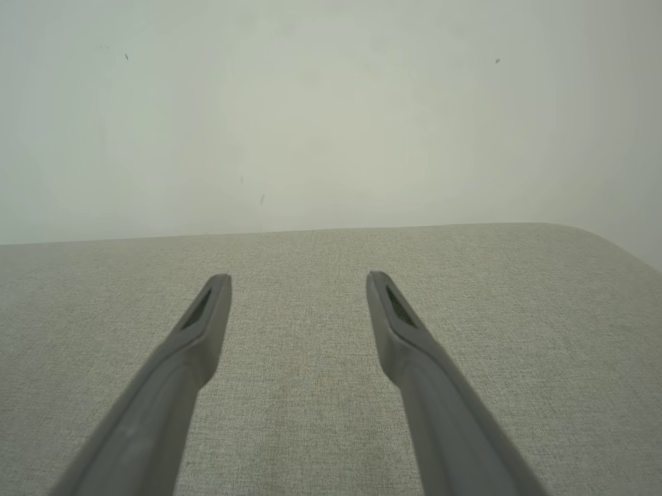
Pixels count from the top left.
Question: How far into the scene is the point at x=140, y=115, counting from the camera?
Answer: Around 22.3 inches.

Question: Estimate the distance from the camera to the point at x=637, y=378.
Answer: Around 8.8 inches.

Question: Using depth, how far is the point at x=247, y=415 from the point at x=597, y=411?
Answer: Around 8.5 inches.

Question: Not the pixel distance, the real one: how far is the point at x=140, y=115 from the point at x=637, y=378?
Answer: Around 27.8 inches.

Question: Which lies at the greater depth: the point at x=247, y=415 or the point at x=144, y=224?
Answer: The point at x=144, y=224.

Question: Quick one: how much further out is the point at x=496, y=18 than the point at x=597, y=411?
Answer: Around 12.4 inches.

Question: Is the point at x=651, y=53 more than 10 inches from where the picture was taken?
Answer: Yes.

